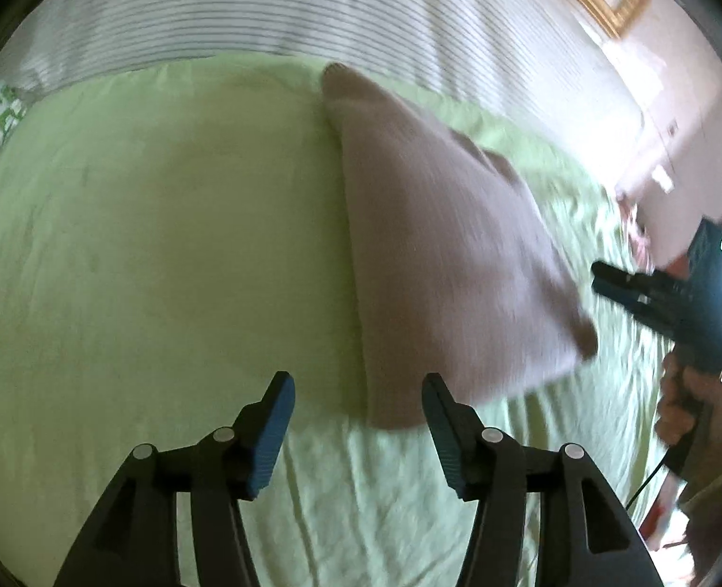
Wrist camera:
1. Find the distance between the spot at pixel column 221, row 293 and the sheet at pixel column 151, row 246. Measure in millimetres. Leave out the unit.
61
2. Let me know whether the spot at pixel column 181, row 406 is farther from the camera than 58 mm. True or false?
true
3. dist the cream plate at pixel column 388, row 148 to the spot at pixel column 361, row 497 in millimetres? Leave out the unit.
not in view
